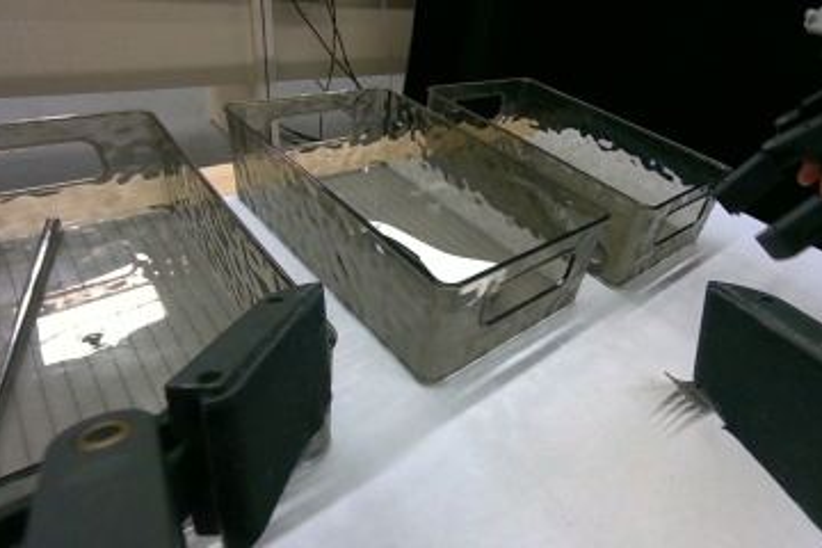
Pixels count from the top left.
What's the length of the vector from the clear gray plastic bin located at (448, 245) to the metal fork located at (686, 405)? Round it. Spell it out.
twenty-one centimetres
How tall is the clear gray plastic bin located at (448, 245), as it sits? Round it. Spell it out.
eight centimetres
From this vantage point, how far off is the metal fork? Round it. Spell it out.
thirty-one centimetres
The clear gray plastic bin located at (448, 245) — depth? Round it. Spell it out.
forty centimetres
